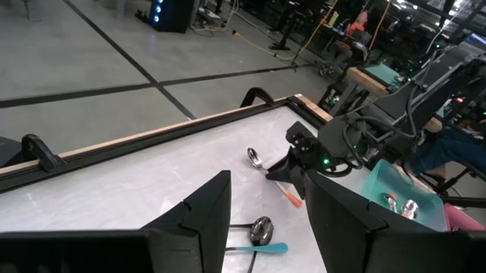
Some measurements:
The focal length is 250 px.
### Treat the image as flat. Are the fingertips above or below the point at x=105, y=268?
Above.

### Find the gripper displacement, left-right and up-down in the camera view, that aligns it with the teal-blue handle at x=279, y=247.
Right 4.5 cm, down 25.7 cm.

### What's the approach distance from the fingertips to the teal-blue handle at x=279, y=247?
~22.8 cm.

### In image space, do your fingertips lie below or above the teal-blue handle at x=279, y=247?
Above.

